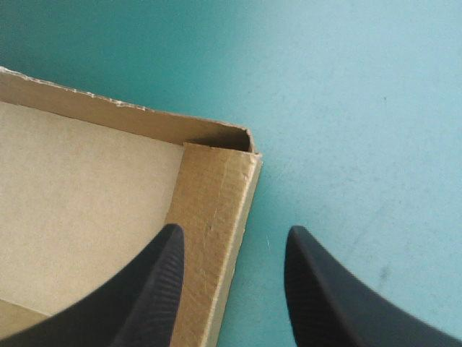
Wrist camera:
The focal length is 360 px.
fingertips to the box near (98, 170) along approach axis (mm):
194
sideways offset of the box from fingertips (mm):
120 to the left
